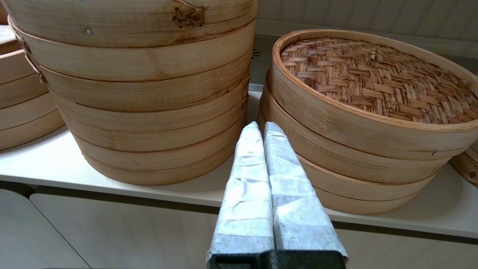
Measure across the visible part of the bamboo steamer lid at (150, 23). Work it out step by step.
Real span ≈ 20.3 cm
Endpoints: (14, 23), (247, 23)
Apparent span = 247 - 14 = 233 px
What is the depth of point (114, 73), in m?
0.208
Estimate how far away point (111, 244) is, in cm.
43.2
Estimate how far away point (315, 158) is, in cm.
29.8
